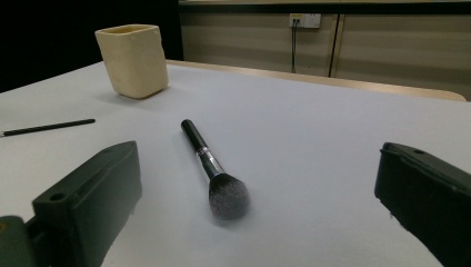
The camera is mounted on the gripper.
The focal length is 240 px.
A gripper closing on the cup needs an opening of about 10 centimeters.
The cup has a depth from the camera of 37 centimeters.
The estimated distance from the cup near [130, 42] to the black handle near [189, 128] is 18 centimeters.
